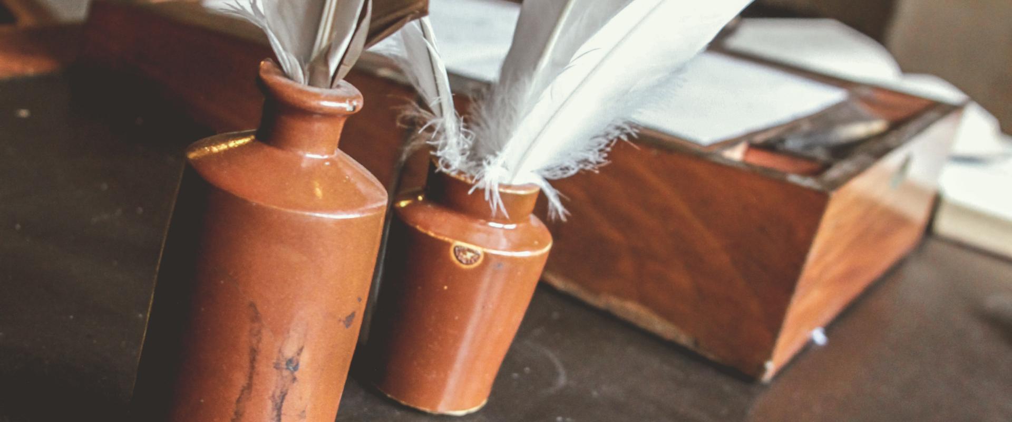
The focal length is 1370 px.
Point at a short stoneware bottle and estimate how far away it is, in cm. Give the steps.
Position in the image: (453, 291)
Opposite edges: (416, 407), (501, 186)
Apparent size = √((501 - 416)² + (407 - 186)²) = 237 px
Real size ≈ 8.2 cm
Distance = focal length · real size / apparent size = 1370 · 8.2 / 237 = 47.4 cm
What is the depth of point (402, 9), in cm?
40.8
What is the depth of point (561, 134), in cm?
46.7
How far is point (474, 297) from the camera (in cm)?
47.2
